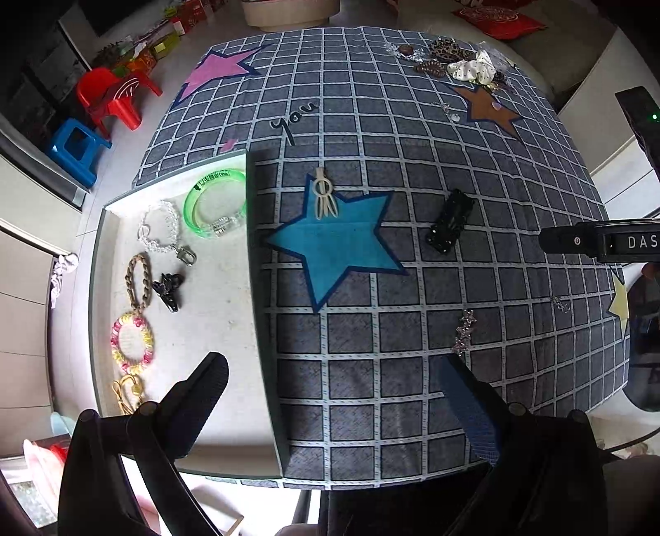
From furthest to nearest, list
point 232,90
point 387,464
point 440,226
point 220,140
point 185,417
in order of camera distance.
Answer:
point 232,90 → point 220,140 → point 440,226 → point 387,464 → point 185,417

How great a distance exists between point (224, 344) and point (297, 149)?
0.21 metres

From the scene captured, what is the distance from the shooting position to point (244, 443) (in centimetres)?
18.2

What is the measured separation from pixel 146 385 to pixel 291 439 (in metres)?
0.16

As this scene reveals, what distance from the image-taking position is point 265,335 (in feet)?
0.64

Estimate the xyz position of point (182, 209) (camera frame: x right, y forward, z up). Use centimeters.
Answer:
(-16.2, 23.3, 7.9)

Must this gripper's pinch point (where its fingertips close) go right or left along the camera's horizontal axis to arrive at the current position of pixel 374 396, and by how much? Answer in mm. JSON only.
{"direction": "right", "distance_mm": 35}

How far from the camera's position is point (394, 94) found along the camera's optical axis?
0.27 metres

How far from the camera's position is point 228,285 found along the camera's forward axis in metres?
0.21

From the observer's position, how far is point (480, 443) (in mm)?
62

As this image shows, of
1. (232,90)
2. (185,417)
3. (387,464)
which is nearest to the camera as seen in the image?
(185,417)

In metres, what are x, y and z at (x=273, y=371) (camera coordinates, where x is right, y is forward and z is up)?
(-0.049, 0.196, -0.073)

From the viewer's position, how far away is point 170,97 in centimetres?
105.6

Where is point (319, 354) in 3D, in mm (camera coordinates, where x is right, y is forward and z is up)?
(-11, 203, -59)

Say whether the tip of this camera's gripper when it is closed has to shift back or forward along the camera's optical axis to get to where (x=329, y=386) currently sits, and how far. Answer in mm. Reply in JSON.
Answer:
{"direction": "forward", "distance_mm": 67}

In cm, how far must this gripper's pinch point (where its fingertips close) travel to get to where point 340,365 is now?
7.8

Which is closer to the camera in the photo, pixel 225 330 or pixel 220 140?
pixel 225 330

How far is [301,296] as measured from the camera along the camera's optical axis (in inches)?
8.45

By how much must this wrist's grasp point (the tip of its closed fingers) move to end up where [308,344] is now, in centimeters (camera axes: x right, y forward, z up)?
(-2.0, 7.5, -1.7)

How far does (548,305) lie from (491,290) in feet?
0.28

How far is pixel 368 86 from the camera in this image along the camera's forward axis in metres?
0.28

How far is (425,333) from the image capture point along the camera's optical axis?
0.672 feet

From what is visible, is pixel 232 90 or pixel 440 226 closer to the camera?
pixel 440 226

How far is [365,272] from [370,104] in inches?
8.85

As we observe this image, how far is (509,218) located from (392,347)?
0.20 m
